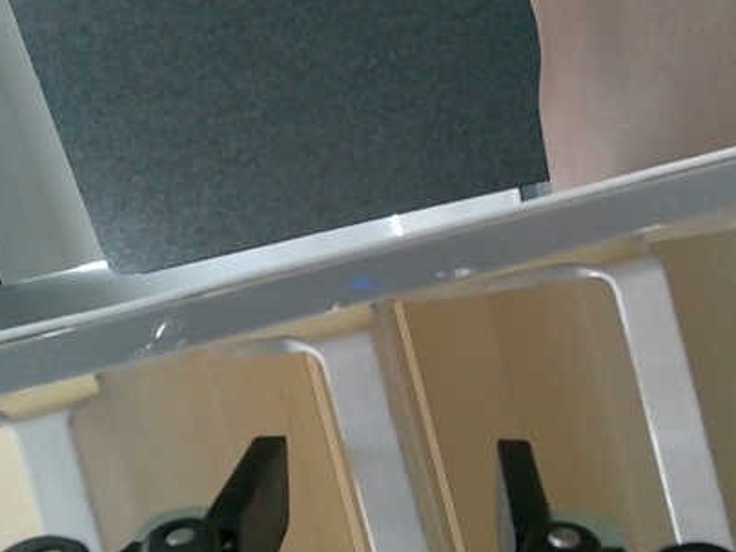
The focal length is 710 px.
In this image, the depth of the surface at (556, 476) is roughly 23.2 cm.
Going straight from the surface at (733, 383) to the surface at (583, 469) covers 9.2 cm.
The distance between the lens and the surface at (265, 403) is 22.7 cm.
The estimated depth of the surface at (733, 383) from the camera is 26.1 cm.
Of the surface at (585, 235) and the surface at (472, 480), the one with the larger depth is the surface at (472, 480).
From the lens, the surface at (634, 148) is about 37.7 cm away.
Measured from the camera, the surface at (583, 469) is 21.1 cm away.
